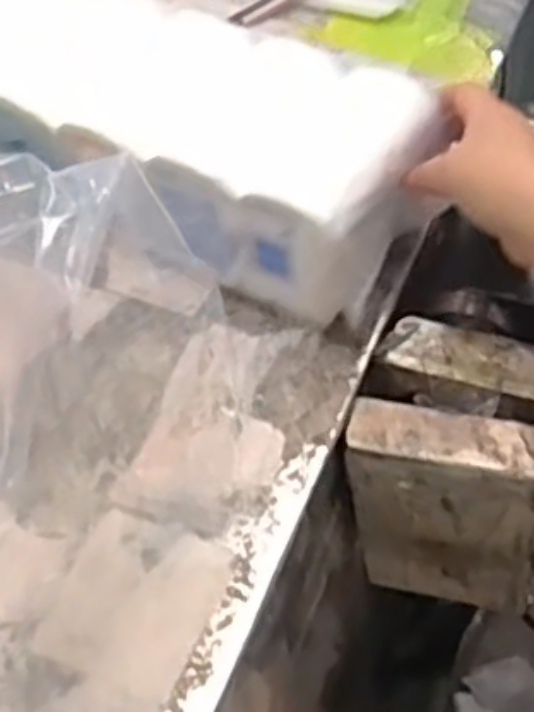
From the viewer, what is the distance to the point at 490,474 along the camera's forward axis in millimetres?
520

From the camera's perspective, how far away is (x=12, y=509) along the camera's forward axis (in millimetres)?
519

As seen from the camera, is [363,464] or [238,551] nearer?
[238,551]

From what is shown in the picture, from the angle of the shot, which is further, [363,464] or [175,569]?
[363,464]

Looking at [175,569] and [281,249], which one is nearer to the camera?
[175,569]

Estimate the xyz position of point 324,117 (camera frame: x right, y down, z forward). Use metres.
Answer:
(0.033, -0.138, 0.561)

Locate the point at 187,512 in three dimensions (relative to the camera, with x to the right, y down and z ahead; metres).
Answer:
(-0.041, 0.081, 0.513)

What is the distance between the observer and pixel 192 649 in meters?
0.467

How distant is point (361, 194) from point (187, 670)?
26.2cm

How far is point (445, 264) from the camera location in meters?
0.639

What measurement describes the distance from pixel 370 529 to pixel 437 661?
645 millimetres

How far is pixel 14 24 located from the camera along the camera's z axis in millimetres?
630

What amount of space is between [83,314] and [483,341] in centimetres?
24.0

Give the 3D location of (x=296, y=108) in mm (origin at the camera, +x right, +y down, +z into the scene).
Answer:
(18, -145, 570)

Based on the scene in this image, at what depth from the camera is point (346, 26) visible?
2.499ft

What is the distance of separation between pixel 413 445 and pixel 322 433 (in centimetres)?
5.0

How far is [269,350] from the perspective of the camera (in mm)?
572

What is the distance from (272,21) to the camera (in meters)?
0.768

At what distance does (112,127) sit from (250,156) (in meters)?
0.086

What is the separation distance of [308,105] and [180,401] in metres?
0.188

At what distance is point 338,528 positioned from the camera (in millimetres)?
615
